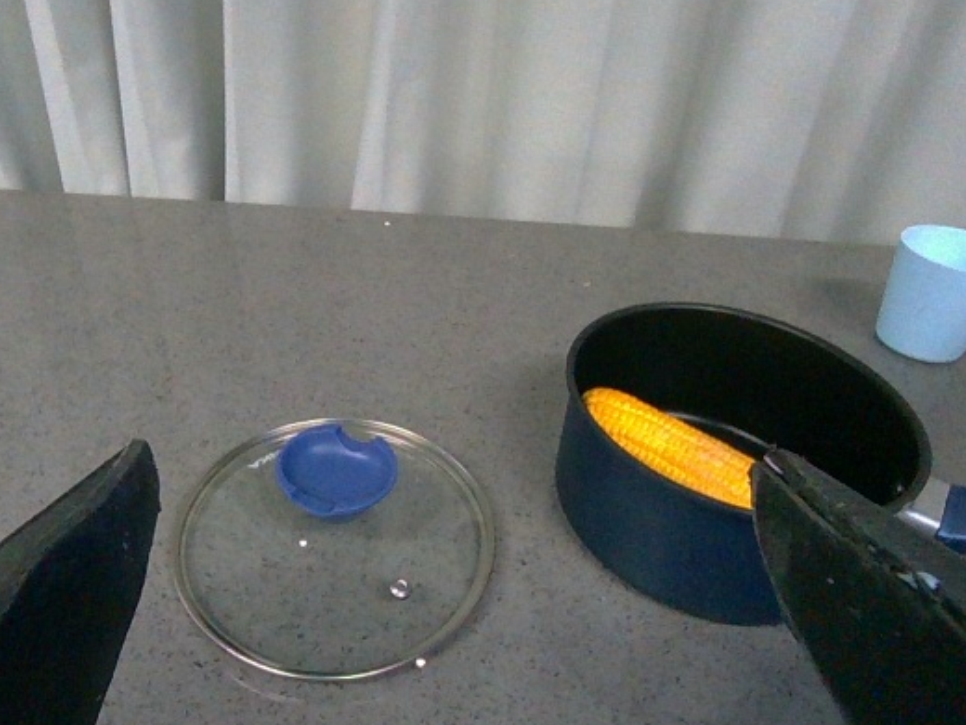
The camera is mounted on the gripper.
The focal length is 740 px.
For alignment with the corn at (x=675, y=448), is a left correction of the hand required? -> No
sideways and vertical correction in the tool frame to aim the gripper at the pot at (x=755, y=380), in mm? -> Right: 218 mm, down: 187 mm
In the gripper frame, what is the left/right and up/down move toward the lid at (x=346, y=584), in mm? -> Left: 25 mm, down: 231 mm
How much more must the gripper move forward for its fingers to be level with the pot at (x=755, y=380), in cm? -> Approx. 28.8 cm
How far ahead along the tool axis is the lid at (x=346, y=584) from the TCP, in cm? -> Approx. 17.6 cm
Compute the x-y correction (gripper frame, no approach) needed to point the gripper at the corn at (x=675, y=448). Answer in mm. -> Right: 145 mm, down: 182 mm
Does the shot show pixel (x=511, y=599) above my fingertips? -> No
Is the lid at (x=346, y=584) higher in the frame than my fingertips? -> No
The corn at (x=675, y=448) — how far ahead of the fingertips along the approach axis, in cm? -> Approx. 22.0 cm
